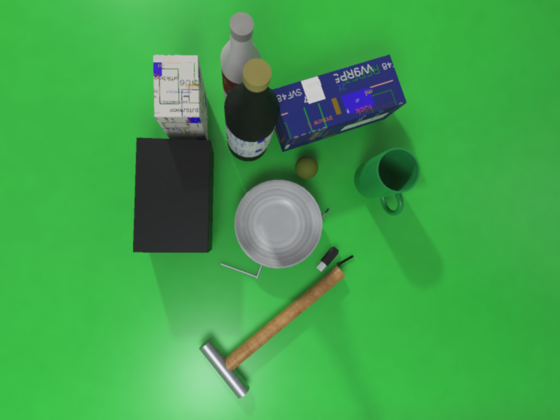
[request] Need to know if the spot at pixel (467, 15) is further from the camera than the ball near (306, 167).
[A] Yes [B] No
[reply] [A] Yes
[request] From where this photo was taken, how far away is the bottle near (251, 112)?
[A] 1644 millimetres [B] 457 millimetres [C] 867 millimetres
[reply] [B] 457 millimetres
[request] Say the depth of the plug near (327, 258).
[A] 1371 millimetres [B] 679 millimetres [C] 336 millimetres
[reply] [B] 679 millimetres
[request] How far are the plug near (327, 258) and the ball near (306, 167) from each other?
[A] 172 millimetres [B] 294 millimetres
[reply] [A] 172 millimetres
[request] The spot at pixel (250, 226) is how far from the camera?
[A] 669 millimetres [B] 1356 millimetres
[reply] [A] 669 millimetres
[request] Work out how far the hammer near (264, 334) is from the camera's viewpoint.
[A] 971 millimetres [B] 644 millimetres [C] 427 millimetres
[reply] [B] 644 millimetres
